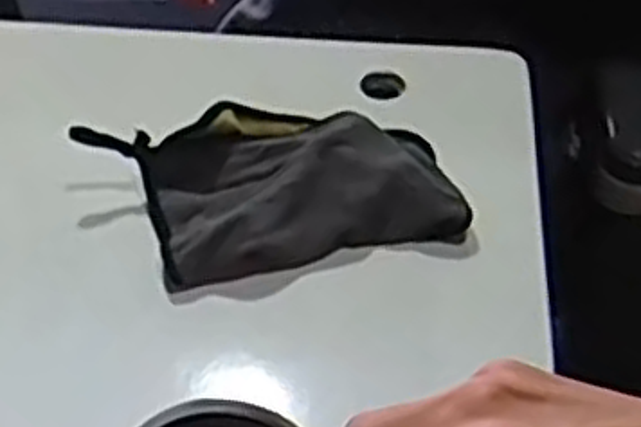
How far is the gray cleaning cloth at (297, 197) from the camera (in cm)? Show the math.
Opposite edges: (71, 129), (472, 220)
Actual size ≈ 28.4 cm
Apparent size = √((472 - 71)² + (220 - 129)²) = 411 px
Focal length ≈ 1080 px
Distance = focal length · actual size / apparent size = 1080 · 28.4 / 411 = 74.6 cm
